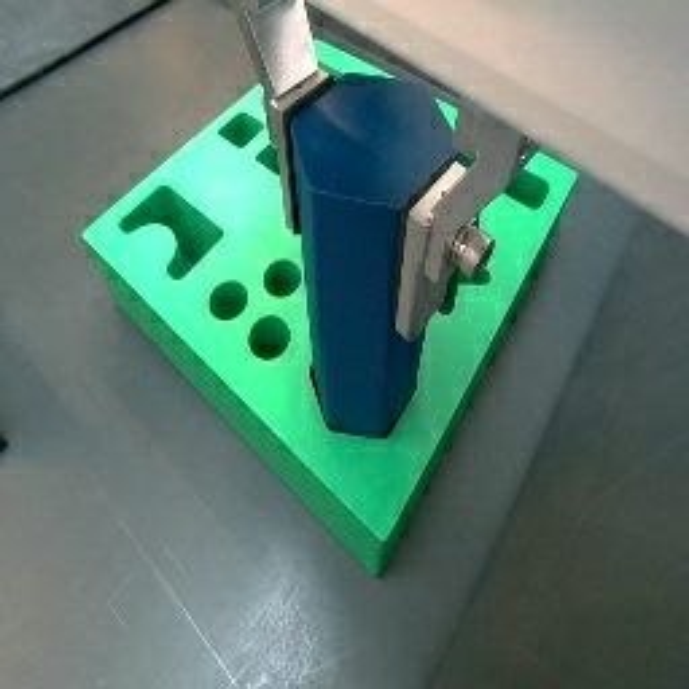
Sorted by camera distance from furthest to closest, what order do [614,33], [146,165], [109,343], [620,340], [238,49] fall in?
[238,49] > [146,165] > [109,343] > [620,340] > [614,33]

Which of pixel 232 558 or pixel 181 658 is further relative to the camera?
pixel 232 558

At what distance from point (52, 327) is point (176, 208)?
10.9cm

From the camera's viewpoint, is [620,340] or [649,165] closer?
[649,165]

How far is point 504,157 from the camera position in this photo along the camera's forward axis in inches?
3.59

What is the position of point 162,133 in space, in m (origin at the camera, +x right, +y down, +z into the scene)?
(-0.166, -0.151, 0.398)

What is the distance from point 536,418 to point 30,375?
1.089ft

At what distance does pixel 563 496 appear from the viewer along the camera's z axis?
0.692ft

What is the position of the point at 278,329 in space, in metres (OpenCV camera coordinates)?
(-0.034, -0.006, 0.243)

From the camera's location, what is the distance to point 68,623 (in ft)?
0.701

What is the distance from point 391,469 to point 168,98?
14.96 inches

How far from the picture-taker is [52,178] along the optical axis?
1.215ft

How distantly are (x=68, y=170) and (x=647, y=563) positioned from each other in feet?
1.501

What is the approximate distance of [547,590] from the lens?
0.184m

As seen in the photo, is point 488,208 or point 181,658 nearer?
point 181,658

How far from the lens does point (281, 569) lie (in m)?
0.224

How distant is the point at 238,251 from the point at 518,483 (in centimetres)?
19.6

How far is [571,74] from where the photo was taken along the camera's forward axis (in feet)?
0.217

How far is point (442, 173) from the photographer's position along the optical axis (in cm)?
12.2

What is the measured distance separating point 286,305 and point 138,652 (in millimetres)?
153

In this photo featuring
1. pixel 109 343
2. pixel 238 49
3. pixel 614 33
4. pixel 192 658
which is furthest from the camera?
pixel 238 49

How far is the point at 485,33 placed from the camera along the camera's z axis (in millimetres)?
73

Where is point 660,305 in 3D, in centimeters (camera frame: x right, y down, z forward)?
(19.3, -1.7, 24.8)
